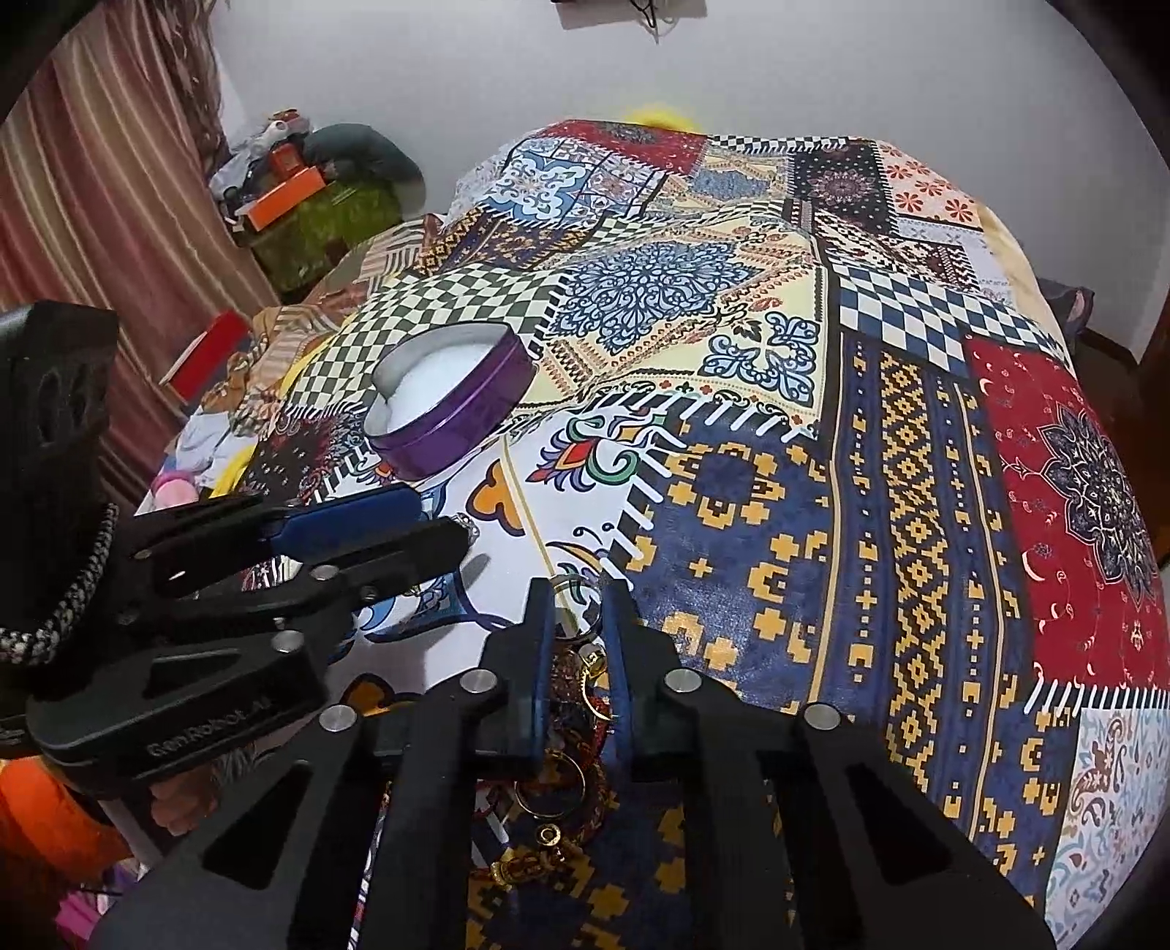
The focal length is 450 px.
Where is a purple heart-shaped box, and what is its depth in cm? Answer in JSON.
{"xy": [469, 407], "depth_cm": 22.4}
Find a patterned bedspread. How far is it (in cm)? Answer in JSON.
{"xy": [794, 413], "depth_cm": 16.4}
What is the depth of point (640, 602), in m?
0.126
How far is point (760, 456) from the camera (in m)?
0.151
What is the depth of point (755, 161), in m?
0.520
